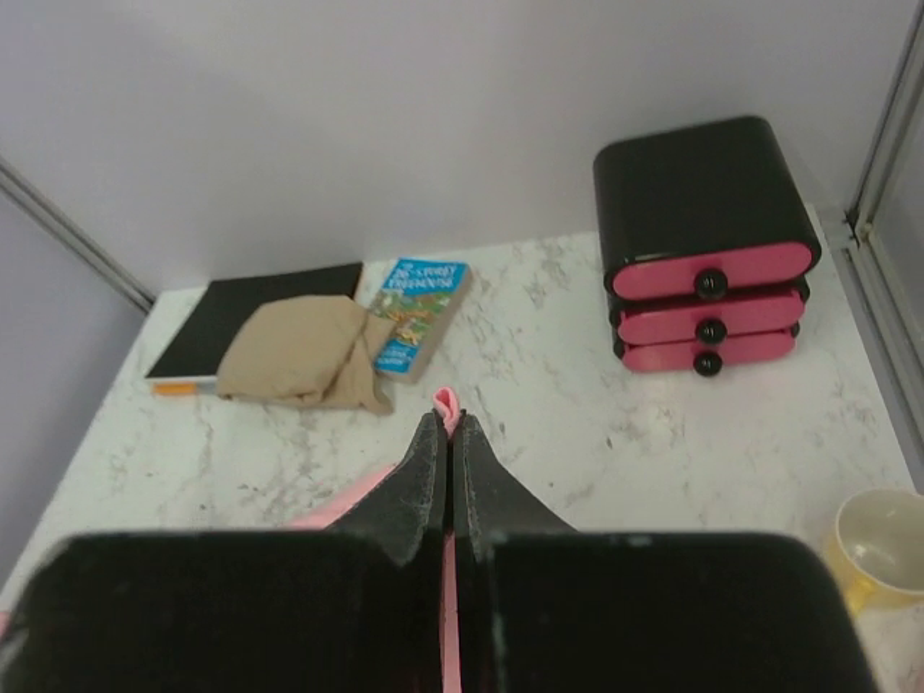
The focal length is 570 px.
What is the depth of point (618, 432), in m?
0.64
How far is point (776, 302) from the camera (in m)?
0.55
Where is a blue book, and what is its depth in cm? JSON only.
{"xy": [422, 292], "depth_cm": 82.8}
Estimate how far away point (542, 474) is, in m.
0.64
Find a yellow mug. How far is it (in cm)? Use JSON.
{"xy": [874, 547], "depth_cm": 48.5}
